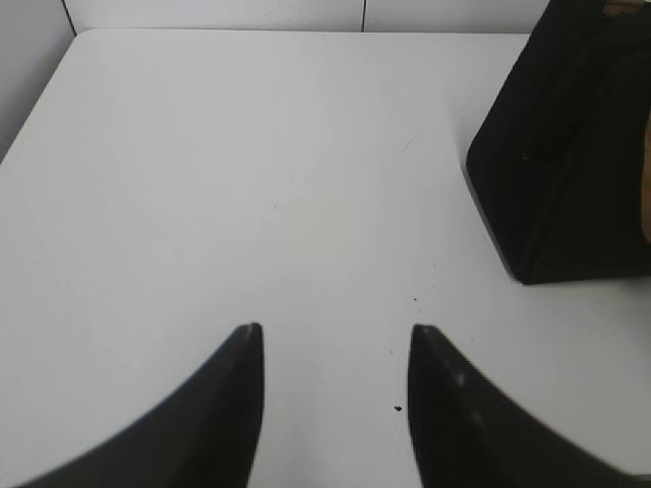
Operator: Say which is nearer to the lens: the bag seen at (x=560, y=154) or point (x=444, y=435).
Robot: point (x=444, y=435)
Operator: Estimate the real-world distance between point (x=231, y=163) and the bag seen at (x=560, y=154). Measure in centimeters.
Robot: 30.3 cm
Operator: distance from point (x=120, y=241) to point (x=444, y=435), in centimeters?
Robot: 39.3 cm
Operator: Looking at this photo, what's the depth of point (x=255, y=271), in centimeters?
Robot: 41.5 cm
